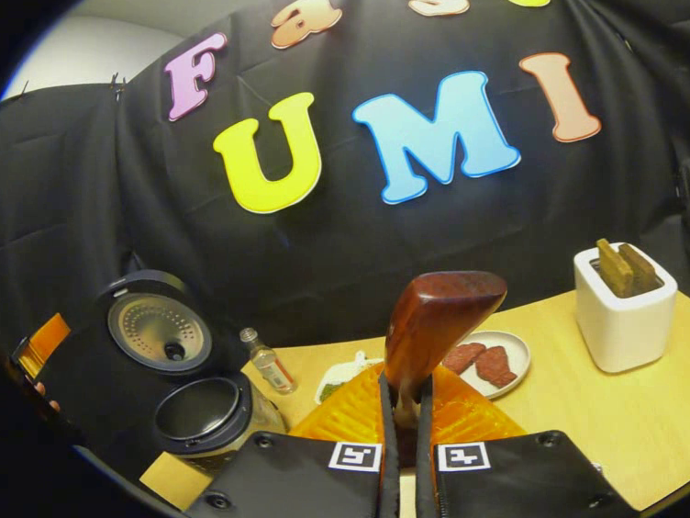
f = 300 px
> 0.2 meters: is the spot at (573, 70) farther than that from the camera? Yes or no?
Yes.
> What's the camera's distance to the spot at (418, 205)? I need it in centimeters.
Roughly 75.5 centimeters.
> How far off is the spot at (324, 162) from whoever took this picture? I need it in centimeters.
Roughly 78.2 centimeters.
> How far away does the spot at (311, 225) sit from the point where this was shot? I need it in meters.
Roughly 0.850 meters.
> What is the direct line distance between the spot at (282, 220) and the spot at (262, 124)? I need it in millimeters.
Roughly 354 millimeters.
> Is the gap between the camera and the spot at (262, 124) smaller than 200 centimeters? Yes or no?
Yes.
